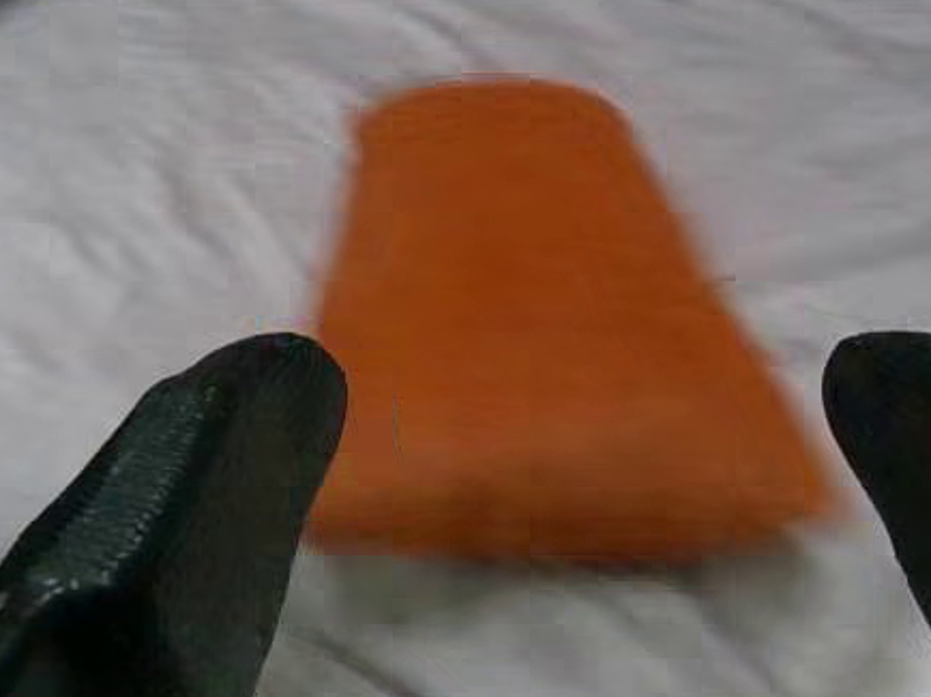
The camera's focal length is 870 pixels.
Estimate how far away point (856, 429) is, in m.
0.101
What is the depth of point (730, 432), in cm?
34.1
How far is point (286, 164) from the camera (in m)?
0.739
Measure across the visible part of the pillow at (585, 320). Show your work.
Actual size ≈ 19.2 cm
Edge pixels: (321, 312), (737, 326)
Apparent size = √((737 - 321)² + (326 - 312)²) = 416 px
